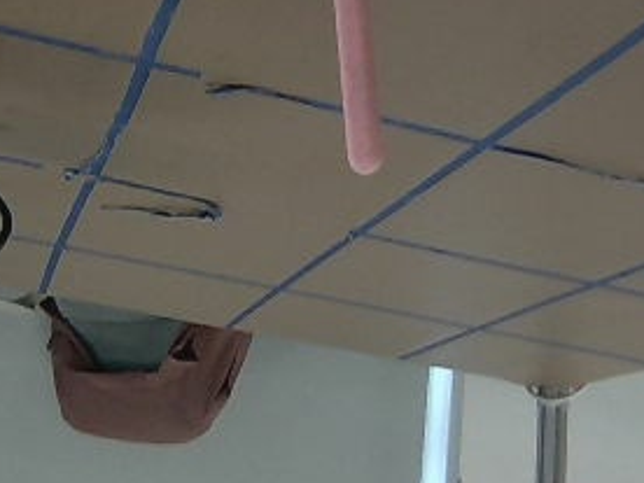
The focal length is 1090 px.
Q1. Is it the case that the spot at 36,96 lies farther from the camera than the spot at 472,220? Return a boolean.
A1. False

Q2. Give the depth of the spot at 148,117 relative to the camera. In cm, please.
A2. 76.2 cm.

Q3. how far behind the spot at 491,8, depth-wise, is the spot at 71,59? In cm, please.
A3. 11.3 cm.

